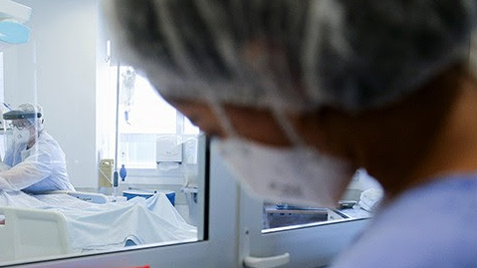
1. camera to the white face mask near (x=286, y=172) distance pls
[A] 81.6 cm [B] 56.3 cm [C] 38.8 cm
B
2. camera to pixel (x=410, y=162) distance pls
[A] 47.0 cm [B] 24.8 cm [C] 13.1 cm [D] 88.9 cm
A
3. camera to pixel (x=253, y=222) distance pls
[A] 182.1 cm [B] 114.9 cm [C] 288.4 cm
B
4. camera to pixel (x=204, y=263) distance pls
[A] 181.8 cm [B] 65.4 cm [C] 109.0 cm
C
